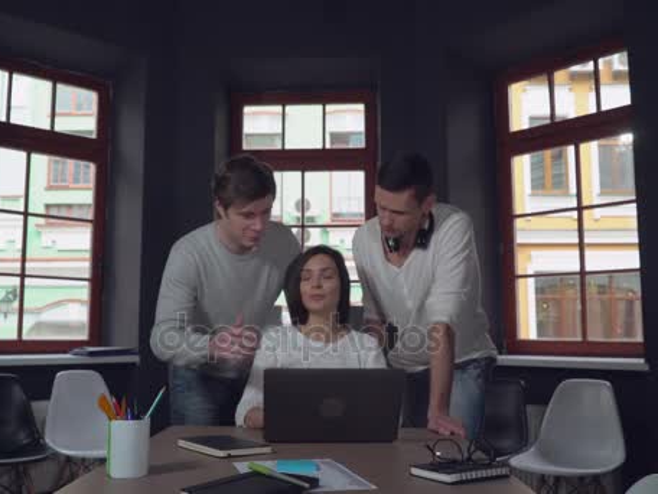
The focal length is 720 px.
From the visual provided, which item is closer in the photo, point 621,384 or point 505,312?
point 621,384

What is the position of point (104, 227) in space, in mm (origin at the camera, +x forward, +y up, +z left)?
(4004, 109, 1258)

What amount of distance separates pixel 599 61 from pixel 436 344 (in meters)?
2.34

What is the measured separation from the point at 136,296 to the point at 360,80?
1.74 m

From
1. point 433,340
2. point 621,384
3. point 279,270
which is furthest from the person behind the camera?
point 621,384

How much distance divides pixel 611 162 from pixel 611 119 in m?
0.22

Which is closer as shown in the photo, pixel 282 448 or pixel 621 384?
pixel 282 448

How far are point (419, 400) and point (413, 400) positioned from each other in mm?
18

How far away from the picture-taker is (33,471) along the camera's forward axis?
3.50 metres

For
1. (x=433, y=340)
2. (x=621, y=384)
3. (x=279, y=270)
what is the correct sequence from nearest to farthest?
(x=433, y=340) < (x=279, y=270) < (x=621, y=384)

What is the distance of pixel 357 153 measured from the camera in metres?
4.12

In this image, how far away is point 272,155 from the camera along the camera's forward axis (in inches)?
164

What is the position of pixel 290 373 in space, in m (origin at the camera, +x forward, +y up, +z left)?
(1.58, -0.28, 0.08)

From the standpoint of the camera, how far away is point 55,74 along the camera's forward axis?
3.89 m

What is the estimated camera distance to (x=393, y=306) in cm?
232

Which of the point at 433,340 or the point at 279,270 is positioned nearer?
the point at 433,340

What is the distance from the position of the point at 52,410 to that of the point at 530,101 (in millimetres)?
2940

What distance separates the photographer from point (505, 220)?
13.3 feet

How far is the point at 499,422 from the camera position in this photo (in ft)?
11.0

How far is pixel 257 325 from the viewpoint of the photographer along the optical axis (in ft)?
8.18

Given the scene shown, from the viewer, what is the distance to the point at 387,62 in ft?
12.9

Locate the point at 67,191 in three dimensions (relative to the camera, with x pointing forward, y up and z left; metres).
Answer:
(3.93, 0.31, 1.44)

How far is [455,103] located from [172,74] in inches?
62.3
